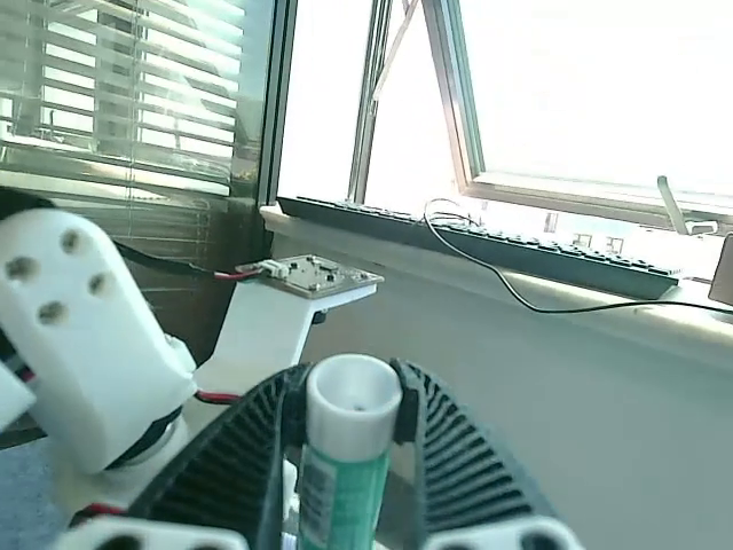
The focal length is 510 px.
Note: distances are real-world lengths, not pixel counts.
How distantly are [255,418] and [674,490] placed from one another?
414 mm

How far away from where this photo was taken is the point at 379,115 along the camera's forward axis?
86.9 cm

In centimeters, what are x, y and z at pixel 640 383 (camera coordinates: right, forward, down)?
(20.6, 40.9, 8.5)

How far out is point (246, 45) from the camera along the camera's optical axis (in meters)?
0.709

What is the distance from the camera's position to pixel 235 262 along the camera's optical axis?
30.15 inches

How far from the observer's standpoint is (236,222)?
757 mm

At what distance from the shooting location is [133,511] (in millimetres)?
77

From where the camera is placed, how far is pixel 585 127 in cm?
82.9

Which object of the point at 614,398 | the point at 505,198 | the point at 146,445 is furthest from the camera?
the point at 505,198

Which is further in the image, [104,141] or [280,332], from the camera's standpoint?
[104,141]

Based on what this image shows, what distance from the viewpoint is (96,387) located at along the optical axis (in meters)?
0.109

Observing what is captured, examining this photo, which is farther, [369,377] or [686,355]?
[686,355]

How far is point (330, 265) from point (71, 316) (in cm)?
10.5

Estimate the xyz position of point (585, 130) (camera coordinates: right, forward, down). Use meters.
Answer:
(0.330, 0.830, -0.233)

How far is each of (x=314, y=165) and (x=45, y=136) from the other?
358 millimetres

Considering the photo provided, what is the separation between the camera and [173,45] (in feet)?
2.120

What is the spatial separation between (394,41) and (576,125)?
0.328m

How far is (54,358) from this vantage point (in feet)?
0.333

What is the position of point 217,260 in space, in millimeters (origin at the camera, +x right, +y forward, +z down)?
(-235, 746, -21)

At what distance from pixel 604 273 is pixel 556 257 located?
4.0 centimetres

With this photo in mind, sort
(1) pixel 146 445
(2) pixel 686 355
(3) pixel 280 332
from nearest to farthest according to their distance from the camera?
(1) pixel 146 445 → (3) pixel 280 332 → (2) pixel 686 355

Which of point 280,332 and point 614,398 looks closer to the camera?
point 280,332

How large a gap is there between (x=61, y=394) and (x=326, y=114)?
75.3 cm
